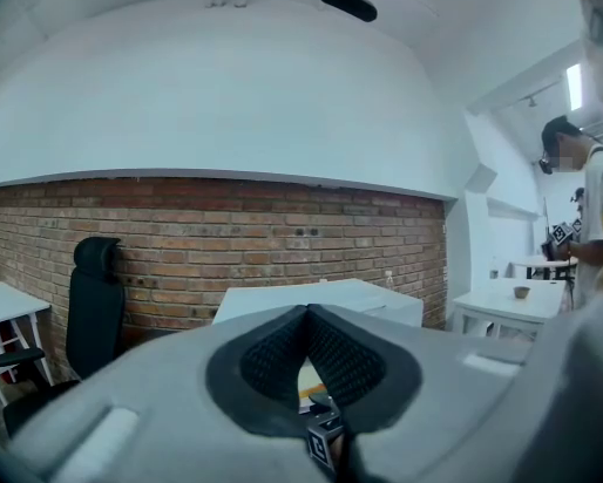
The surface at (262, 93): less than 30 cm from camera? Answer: No.
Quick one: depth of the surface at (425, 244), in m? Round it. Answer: 1.05 m.
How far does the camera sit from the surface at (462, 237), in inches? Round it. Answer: 39 in.
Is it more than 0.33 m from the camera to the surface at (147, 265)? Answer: Yes.
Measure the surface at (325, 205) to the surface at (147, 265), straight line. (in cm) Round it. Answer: 90 cm.
